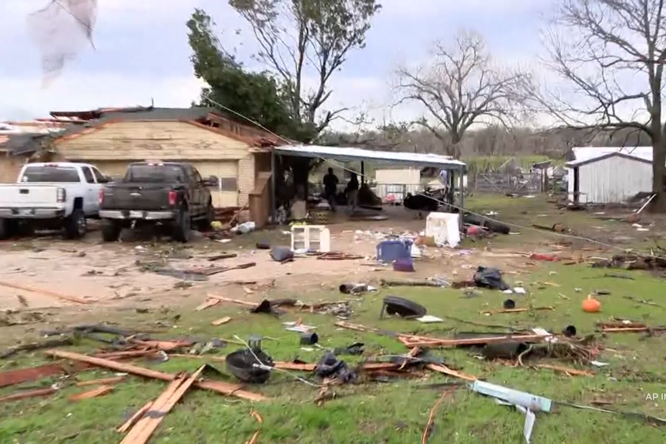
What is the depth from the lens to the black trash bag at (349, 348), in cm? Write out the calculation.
Edge pixels: (334, 349), (364, 349)
Real span across the line of sight ~ 28.9 cm
Span in the image = 364 - 334 = 30 px
Focal length ~ 700 px
Depth = focal length * real span / span in the image = 700 * 28.9 / 30 = 674.3 cm
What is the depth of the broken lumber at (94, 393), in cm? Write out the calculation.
Edge pixels: (71, 400), (113, 387)
Real span across the line of sight ~ 33.6 cm
Span in the image = sqrt((113 - 71)**2 + (400 - 387)**2) = 44 px
Depth = focal length * real span / span in the image = 700 * 33.6 / 44 = 534.5 cm
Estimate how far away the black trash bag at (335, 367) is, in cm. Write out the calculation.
Edge pixels: (322, 355), (353, 380)
Real span across the line of sight ~ 33.1 cm
Span in the image = sqrt((353 - 322)**2 + (380 - 355)**2) = 40 px
Depth = focal length * real span / span in the image = 700 * 33.1 / 40 = 579.2 cm
